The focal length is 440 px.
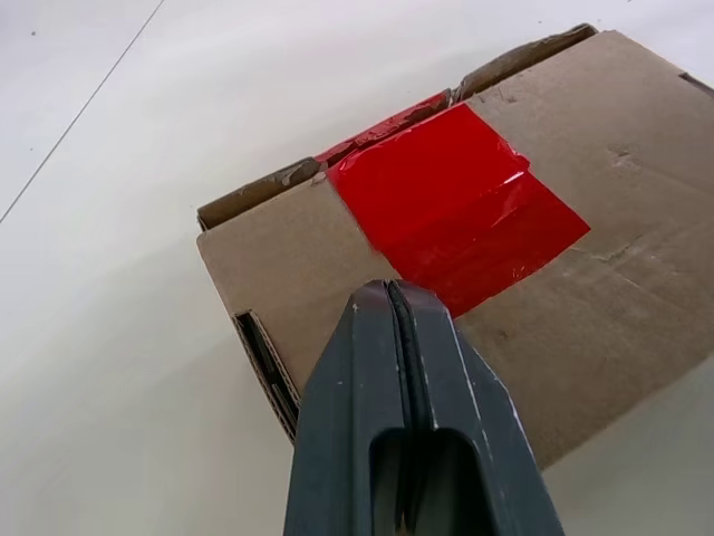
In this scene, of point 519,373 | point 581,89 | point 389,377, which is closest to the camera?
point 389,377

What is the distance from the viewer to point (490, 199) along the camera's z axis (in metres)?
0.11

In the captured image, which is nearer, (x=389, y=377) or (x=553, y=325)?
(x=389, y=377)

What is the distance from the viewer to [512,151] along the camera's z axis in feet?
0.40

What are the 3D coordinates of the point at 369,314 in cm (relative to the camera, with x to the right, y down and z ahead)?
(0.2, 0.7, 7.2)

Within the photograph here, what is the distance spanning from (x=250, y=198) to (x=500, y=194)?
6.9 cm

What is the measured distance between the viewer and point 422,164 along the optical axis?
121 millimetres

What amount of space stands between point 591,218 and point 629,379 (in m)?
0.04

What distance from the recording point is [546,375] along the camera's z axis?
3.61 inches

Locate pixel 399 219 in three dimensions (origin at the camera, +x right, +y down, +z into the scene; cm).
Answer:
(1.1, -1.3, 11.4)

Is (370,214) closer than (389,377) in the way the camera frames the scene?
No

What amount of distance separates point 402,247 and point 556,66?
3.11 inches

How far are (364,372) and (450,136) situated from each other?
85 mm

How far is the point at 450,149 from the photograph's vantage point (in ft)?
0.40

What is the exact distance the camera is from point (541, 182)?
11.5 centimetres

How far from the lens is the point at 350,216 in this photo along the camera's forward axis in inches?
4.59

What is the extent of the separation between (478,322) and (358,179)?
51 millimetres

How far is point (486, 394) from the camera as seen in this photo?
61 millimetres

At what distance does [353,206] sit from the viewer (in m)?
0.12

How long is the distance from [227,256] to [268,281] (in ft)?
0.05

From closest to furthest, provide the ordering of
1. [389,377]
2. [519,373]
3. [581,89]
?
1. [389,377]
2. [519,373]
3. [581,89]

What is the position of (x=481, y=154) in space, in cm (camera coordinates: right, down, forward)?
(3.4, -3.2, 12.1)
